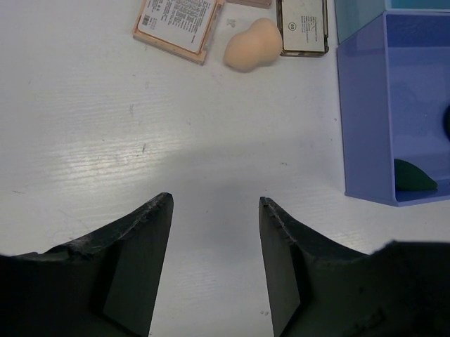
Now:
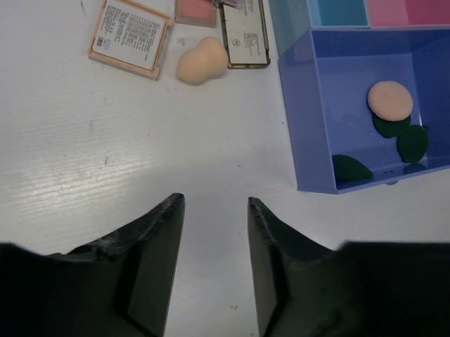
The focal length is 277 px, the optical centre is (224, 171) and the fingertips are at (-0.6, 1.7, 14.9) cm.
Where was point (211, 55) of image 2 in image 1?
[264, 39]
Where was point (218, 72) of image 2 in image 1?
[269, 59]
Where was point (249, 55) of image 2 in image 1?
[305, 41]
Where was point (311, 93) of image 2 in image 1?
[375, 87]
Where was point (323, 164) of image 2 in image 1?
[382, 169]
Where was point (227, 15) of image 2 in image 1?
out of view
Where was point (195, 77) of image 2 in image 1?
[243, 63]
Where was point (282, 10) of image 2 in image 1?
out of view
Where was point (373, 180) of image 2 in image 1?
[437, 192]
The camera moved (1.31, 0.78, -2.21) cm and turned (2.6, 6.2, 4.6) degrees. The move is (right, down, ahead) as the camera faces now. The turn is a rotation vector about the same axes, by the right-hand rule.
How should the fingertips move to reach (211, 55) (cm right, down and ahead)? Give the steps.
Match in image 1: (264, 39)
Lens distortion: small, but there's too little parallax to triangulate reliably
Depth by eye ≈ 27.8 cm
Right of the camera = (x − centre x) × depth ÷ focal length = (211 − 224) × 27.8 ÷ 277 = -1.3 cm
Down from the camera = (y − centre y) × depth ÷ focal length = (55 − 171) × 27.8 ÷ 277 = -11.6 cm
Offset = (right, down, depth) − fingertips = (-1.3, -11.6, 27.8) − (-0.6, 1.7, 14.9) = (-0.7, -13.3, 12.9) cm
Between the fingers? no
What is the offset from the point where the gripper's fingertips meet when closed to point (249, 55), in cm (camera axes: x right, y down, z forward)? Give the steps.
Match in image 1: (305, 41)
Lens distortion: small, but there's too little parallax to triangulate reliably
Depth by eye ≈ 31.5 cm
Right of the camera = (x − centre x) × depth ÷ focal length = (249 − 224) × 31.5 ÷ 277 = 2.8 cm
Down from the camera = (y − centre y) × depth ÷ focal length = (55 − 171) × 31.5 ÷ 277 = -13.2 cm
Offset = (right, down, depth) − fingertips = (2.8, -13.2, 31.5) − (-0.6, 1.7, 14.9) = (3.4, -14.9, 16.6) cm
Between the fingers? no
